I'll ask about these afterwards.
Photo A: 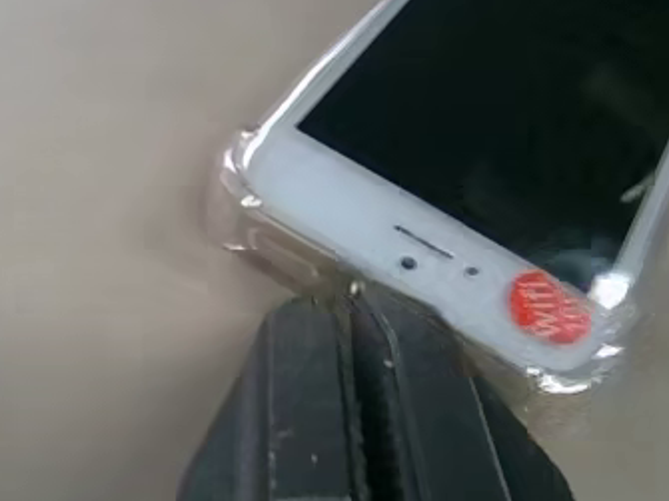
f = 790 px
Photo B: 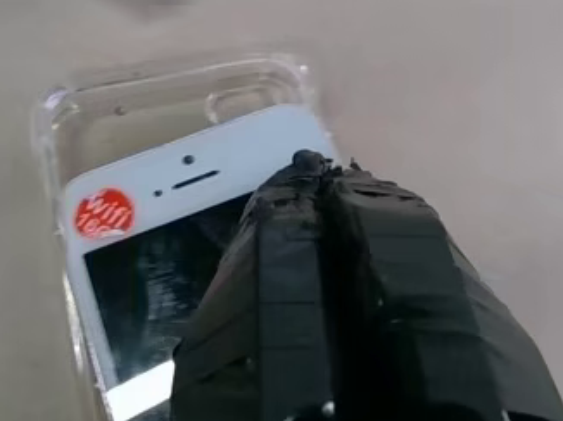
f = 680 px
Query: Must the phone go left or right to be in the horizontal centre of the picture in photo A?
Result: left
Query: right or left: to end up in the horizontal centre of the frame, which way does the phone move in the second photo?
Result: right
